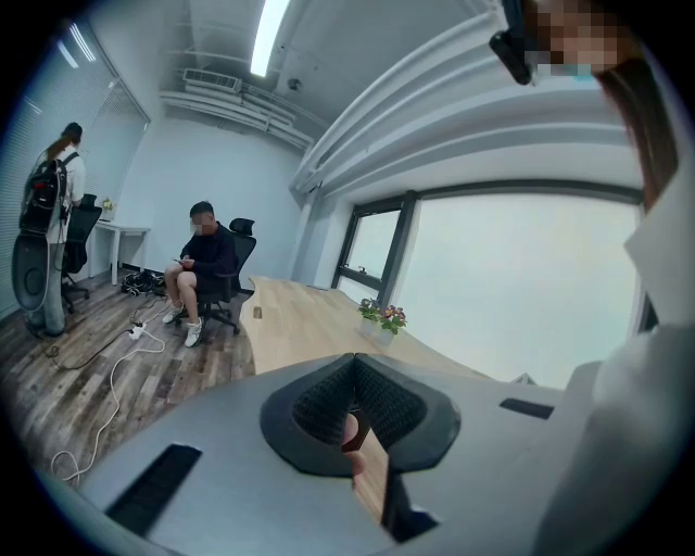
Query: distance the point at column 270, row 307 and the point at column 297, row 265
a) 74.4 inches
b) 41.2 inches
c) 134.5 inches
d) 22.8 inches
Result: a
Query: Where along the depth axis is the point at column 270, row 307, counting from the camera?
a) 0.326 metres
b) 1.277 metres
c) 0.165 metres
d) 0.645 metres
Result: d
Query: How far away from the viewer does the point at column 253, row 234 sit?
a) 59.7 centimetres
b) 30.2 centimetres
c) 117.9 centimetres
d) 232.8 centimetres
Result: d
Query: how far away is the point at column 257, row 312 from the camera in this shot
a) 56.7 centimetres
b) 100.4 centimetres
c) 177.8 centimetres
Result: a
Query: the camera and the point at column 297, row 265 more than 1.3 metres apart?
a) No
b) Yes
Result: b
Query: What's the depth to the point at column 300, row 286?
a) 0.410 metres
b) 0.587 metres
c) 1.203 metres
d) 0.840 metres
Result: c
